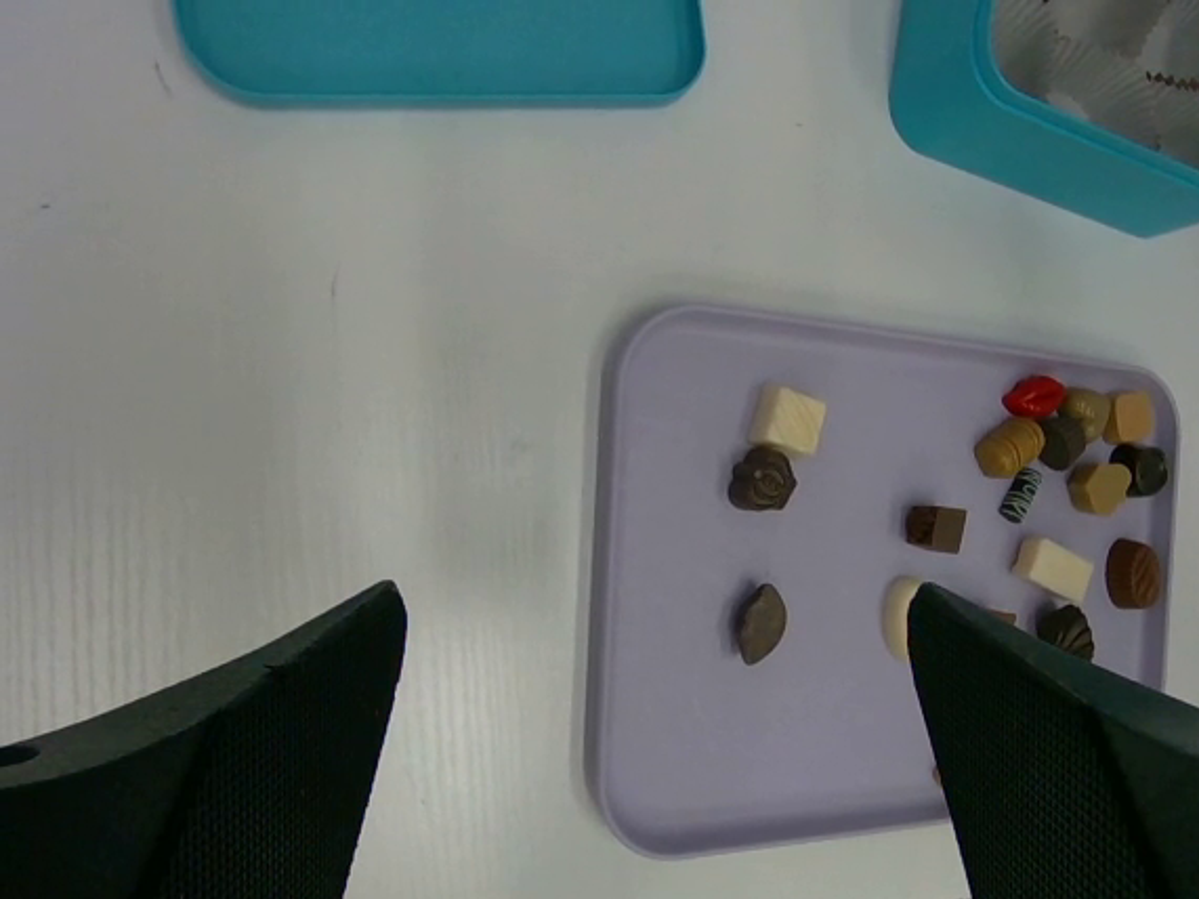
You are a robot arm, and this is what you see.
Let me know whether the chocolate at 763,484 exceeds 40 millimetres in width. no
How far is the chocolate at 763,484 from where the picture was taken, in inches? 13
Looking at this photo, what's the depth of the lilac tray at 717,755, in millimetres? 342
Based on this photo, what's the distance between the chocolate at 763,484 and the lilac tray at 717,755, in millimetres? 114
